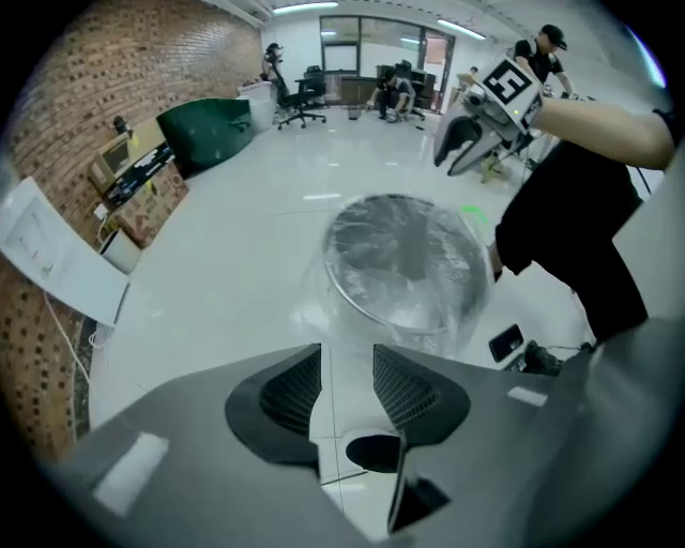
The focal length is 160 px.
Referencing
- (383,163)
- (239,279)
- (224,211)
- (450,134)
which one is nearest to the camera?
(450,134)

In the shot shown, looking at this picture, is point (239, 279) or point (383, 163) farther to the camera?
point (383, 163)

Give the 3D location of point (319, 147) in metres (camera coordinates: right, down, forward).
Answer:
(-0.168, -0.806, 0.909)

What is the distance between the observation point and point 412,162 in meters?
0.851

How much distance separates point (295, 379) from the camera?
67mm

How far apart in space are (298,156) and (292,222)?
0.566m

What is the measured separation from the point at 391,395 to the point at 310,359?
0.164ft

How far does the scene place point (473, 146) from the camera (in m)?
0.167

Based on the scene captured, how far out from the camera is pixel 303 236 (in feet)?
1.861

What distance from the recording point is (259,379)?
0.049 m

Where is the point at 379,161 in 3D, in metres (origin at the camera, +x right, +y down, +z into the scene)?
(0.200, -0.635, 0.833)

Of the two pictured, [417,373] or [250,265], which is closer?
[417,373]

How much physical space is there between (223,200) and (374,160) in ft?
2.809

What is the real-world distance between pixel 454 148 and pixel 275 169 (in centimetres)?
89.1

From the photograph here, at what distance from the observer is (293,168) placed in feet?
2.564

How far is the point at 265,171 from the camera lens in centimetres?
77.6

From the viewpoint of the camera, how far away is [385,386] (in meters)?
0.082
